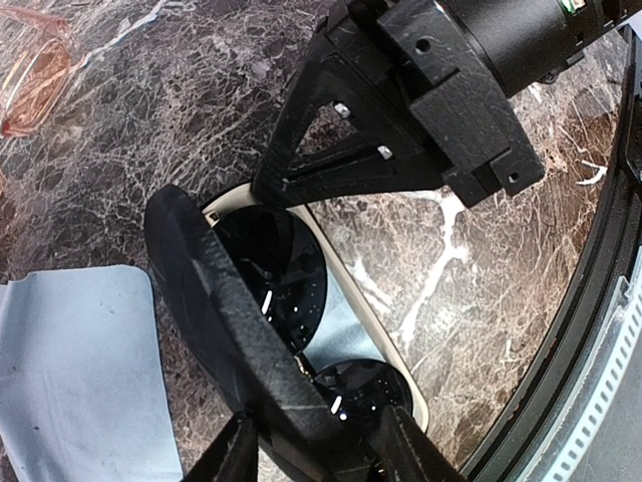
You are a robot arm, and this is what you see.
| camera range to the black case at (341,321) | 165 mm. |
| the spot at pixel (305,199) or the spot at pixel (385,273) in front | The spot at pixel (305,199). |
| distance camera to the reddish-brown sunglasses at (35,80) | 149 mm. |
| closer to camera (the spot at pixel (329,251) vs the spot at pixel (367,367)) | The spot at pixel (367,367). |
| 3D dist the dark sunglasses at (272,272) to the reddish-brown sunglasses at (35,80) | 191 mm. |
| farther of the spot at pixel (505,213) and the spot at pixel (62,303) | The spot at pixel (505,213). |
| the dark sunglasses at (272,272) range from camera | 147 mm. |
